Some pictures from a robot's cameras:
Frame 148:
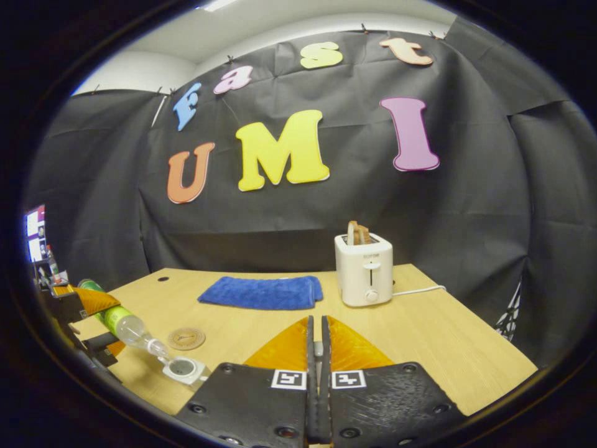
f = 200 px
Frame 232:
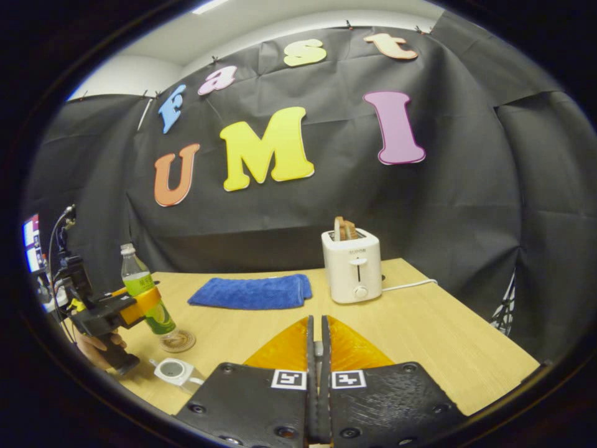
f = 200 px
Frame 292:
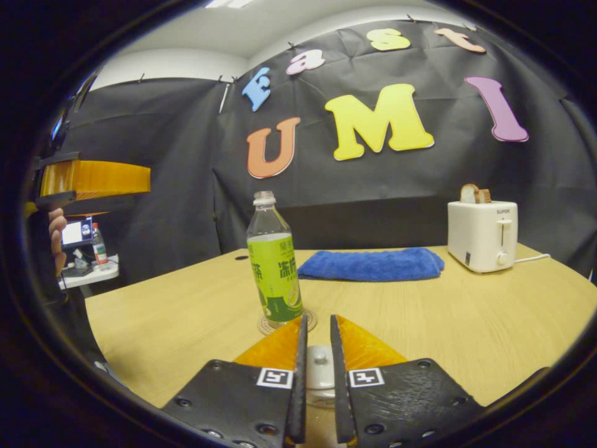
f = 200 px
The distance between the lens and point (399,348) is 6.4 inches.
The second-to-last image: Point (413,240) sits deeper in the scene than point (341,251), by 6.6 inches.
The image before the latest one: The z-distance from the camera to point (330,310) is 15.4 inches.
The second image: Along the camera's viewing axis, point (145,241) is 34.2 inches out.
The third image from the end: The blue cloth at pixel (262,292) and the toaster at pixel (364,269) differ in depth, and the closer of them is the toaster.
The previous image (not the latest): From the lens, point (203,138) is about 29.2 inches away.
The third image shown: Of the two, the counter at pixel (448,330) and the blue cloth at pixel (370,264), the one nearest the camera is the counter.
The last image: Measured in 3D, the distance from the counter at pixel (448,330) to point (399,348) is 2.8 inches.
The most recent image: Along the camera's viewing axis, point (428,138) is 18.5 inches out.
